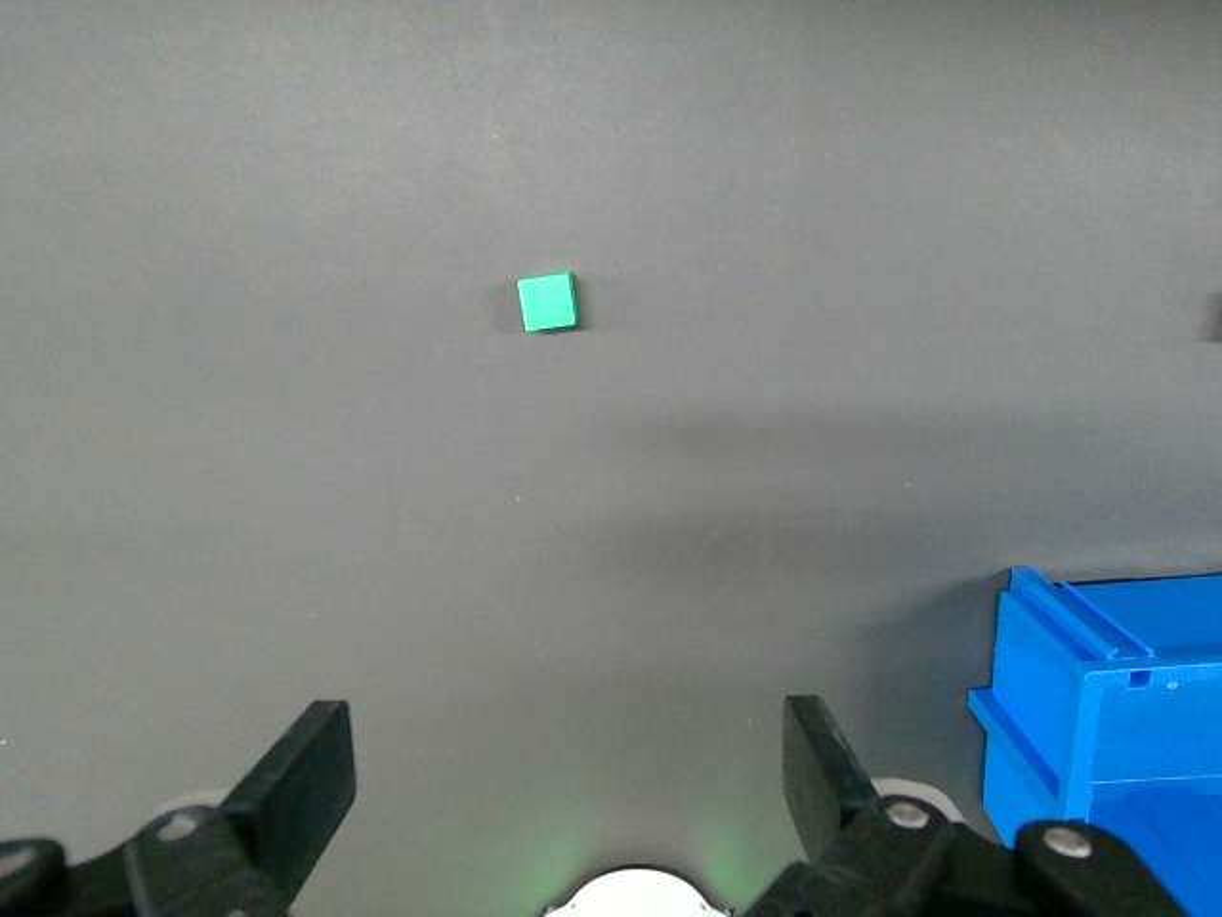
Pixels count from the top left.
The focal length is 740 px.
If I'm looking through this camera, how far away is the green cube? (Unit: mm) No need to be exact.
around 516 millimetres

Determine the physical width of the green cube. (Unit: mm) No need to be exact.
around 38 millimetres

